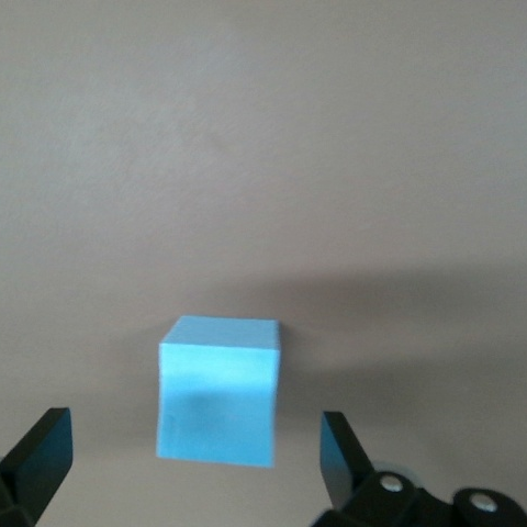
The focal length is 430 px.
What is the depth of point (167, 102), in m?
0.252
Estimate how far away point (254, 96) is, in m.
0.247
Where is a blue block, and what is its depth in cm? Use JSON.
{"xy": [219, 362], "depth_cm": 20.0}
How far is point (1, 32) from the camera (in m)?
0.256
